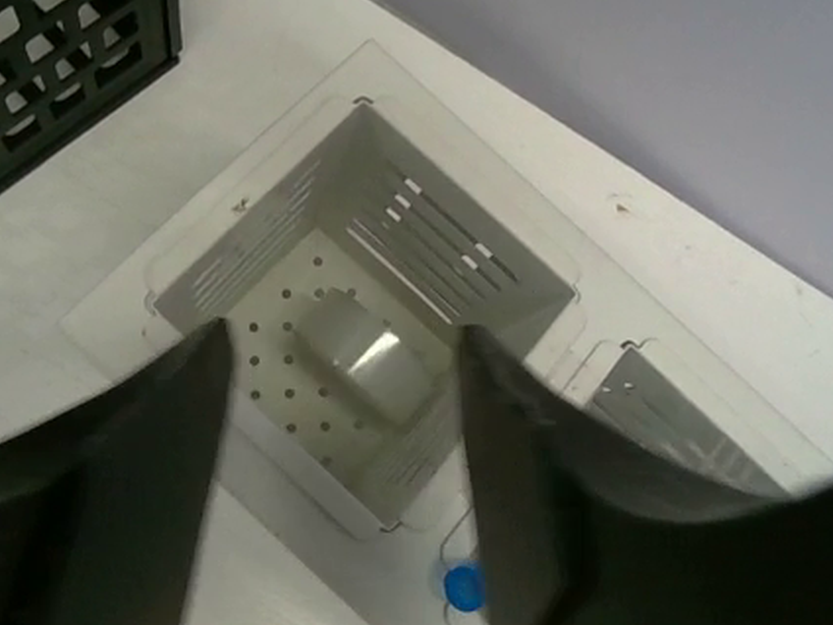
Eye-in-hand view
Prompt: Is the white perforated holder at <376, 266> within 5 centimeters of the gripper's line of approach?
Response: no

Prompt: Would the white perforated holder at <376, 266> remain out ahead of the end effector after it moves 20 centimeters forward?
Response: no

